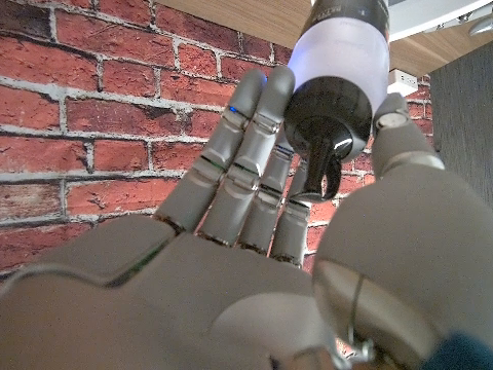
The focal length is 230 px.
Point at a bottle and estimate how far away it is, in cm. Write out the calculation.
Position in the image: (340, 57)
Edges: (292, 97), (380, 103)
Size in the image = √((380 − 292)² + (103 − 97)²) = 88 px
Actual size ≈ 4.3 cm
Distance from the camera = focal length × actual size ÷ size in the image = 230 × 4.3 ÷ 88 = 11.2 cm
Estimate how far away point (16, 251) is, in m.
0.361
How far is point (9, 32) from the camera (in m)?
0.365
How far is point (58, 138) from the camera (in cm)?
39.6
